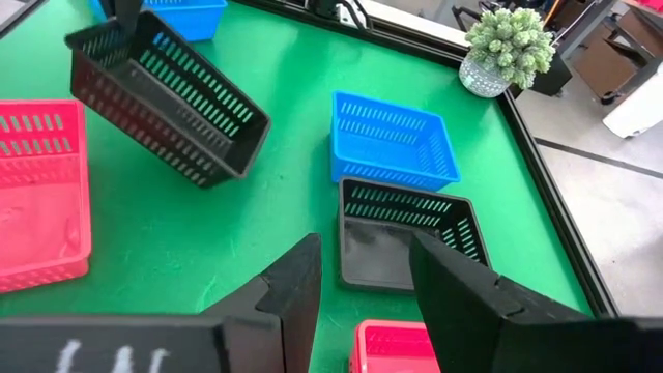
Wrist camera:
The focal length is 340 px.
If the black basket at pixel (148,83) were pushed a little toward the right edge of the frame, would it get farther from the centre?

no

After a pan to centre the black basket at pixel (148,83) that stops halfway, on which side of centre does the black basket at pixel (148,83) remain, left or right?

left

